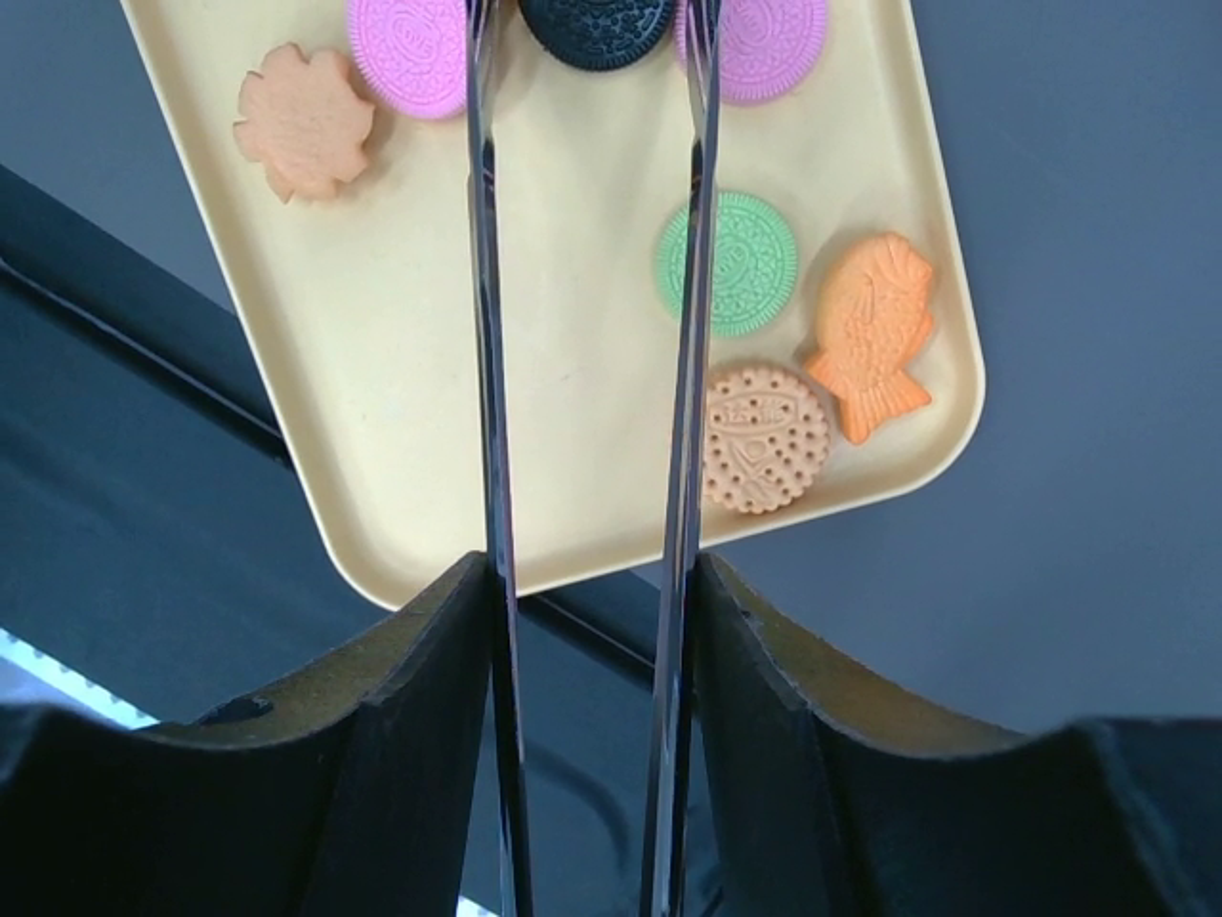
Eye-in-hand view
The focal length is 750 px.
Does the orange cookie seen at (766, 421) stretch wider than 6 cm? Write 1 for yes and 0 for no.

0

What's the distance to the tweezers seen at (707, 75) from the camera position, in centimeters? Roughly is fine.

Approximately 22 cm.

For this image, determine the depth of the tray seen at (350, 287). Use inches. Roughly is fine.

Approximately 10 in.

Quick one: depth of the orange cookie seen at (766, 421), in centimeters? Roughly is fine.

Approximately 24 cm.

